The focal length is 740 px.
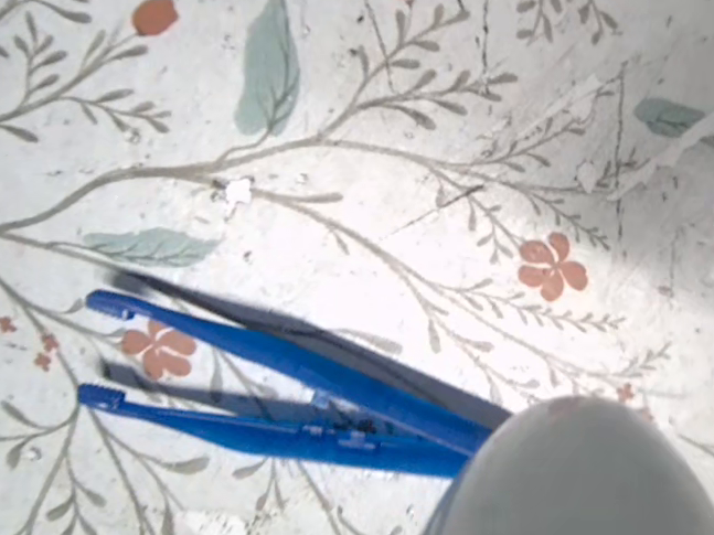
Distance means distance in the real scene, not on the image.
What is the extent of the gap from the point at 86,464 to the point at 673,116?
0.153m

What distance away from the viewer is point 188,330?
0.565ft

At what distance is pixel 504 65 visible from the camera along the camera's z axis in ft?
0.459

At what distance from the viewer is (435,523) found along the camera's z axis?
0.277 ft

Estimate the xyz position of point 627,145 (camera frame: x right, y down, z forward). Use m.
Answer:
(0.053, -0.022, 0.137)

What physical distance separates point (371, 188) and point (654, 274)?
6.1 cm

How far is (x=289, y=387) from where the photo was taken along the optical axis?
0.178m

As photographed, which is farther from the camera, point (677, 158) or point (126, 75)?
point (126, 75)

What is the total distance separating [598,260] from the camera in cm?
14.6

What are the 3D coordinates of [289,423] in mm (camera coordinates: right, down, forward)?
(-12, 32, 181)

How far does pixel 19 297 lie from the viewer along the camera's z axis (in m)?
0.191

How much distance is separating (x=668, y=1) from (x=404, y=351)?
0.289 ft

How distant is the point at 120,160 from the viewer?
0.172 metres

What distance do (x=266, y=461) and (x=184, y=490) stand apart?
2.1cm

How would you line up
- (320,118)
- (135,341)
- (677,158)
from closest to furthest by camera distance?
(677,158), (320,118), (135,341)

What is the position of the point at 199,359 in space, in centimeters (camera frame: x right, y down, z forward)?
(-3.1, 1.8, 18.3)

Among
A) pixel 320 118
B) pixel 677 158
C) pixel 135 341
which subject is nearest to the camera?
pixel 677 158

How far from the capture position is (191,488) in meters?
0.195

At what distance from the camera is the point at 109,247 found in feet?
0.589

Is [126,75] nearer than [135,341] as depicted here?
Yes

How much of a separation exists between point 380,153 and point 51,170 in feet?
0.226

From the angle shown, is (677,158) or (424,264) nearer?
(677,158)

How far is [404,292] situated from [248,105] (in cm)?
4.7
